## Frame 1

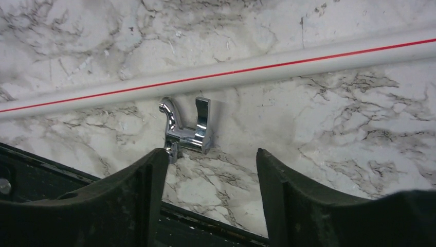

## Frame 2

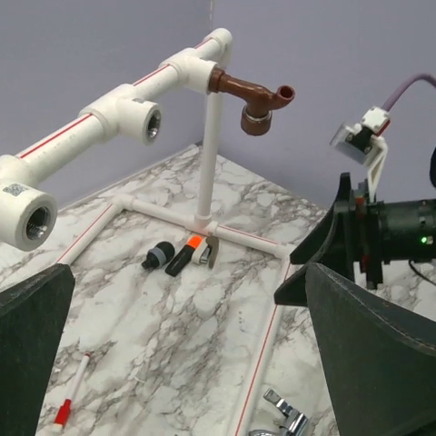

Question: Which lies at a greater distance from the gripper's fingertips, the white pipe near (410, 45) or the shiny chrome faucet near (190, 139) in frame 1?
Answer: white pipe

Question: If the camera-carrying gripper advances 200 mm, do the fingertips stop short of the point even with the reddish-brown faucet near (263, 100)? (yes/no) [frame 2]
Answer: yes

